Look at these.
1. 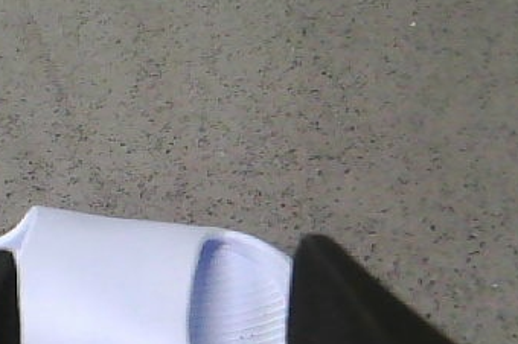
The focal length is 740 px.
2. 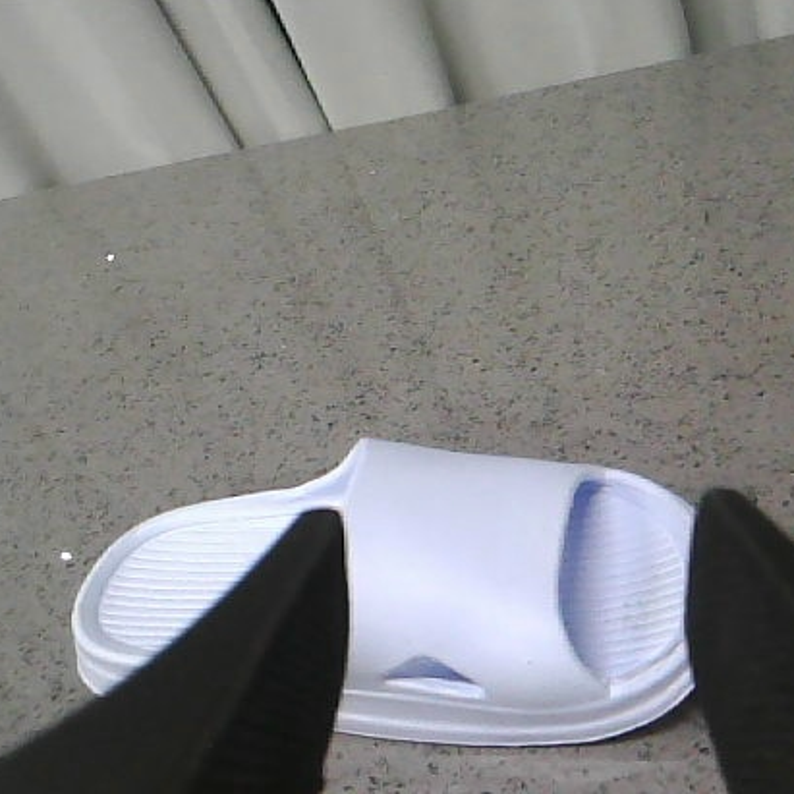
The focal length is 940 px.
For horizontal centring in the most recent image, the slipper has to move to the left.
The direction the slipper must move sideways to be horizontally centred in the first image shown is right.
